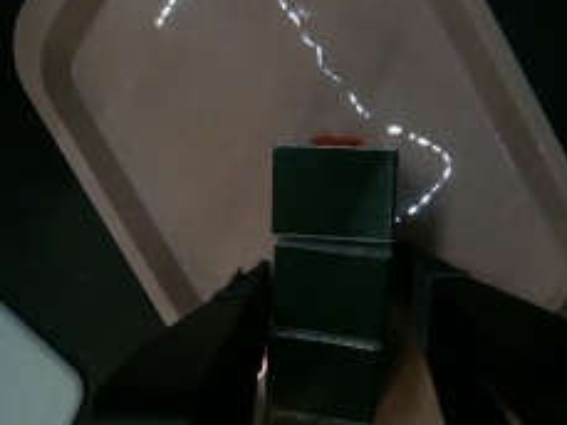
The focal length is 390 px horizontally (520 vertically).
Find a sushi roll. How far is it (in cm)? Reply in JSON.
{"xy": [335, 357], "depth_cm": 12.0}
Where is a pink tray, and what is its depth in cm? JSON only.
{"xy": [149, 60], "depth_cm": 16.2}
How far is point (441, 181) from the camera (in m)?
0.153
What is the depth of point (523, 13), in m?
0.143
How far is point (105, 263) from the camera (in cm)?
17.6
